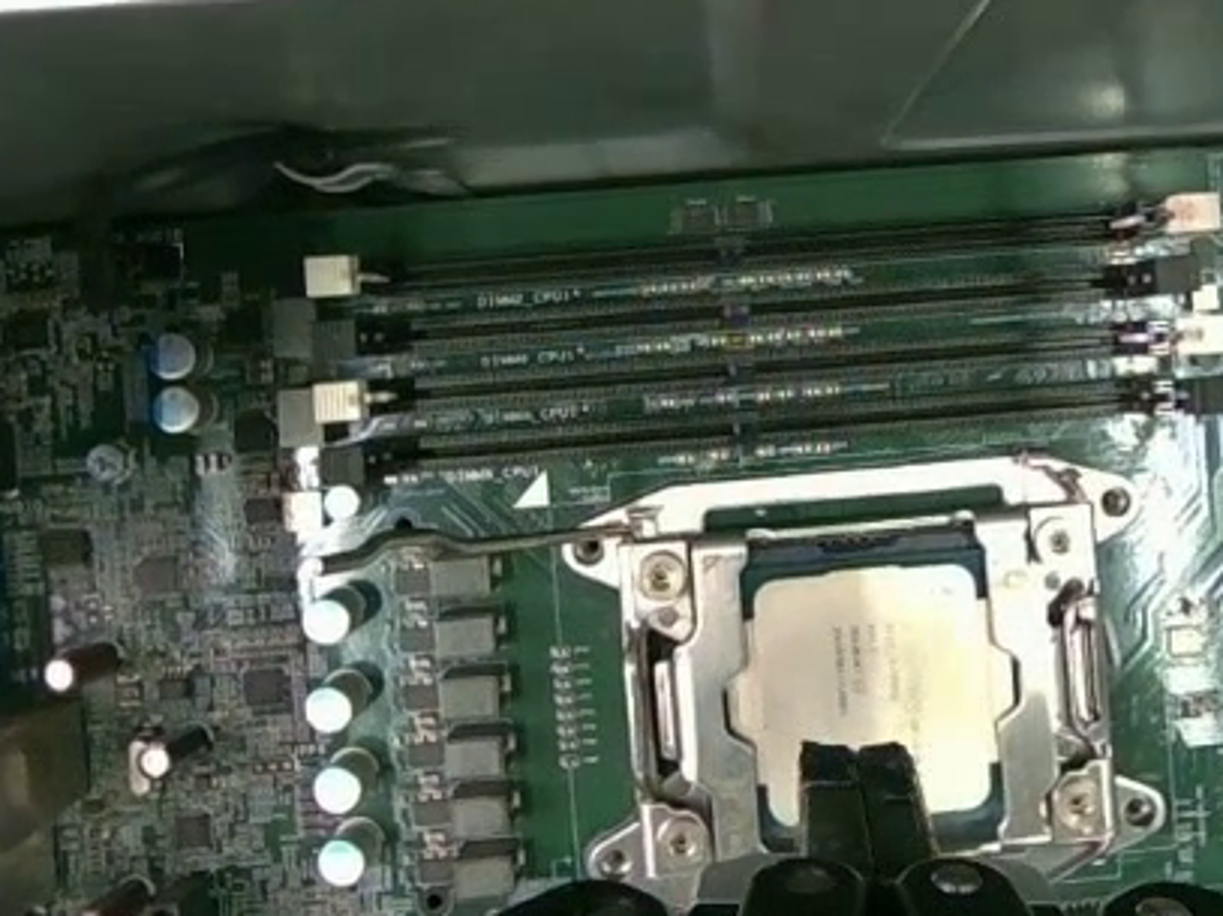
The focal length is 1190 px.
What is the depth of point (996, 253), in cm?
21.2
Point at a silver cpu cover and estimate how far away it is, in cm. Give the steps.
Position in the image: (939, 629)
Edge pixels: (628, 698), (1110, 659)
Size in pixels = √((1110 - 628)² + (698 - 659)²) = 484 px
True size ≈ 8.4 cm
Depth = focal length × true size / size in pixels = 1190 × 8.4 / 484 = 20.7 cm
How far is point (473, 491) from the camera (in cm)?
20.9
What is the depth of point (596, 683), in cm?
20.9
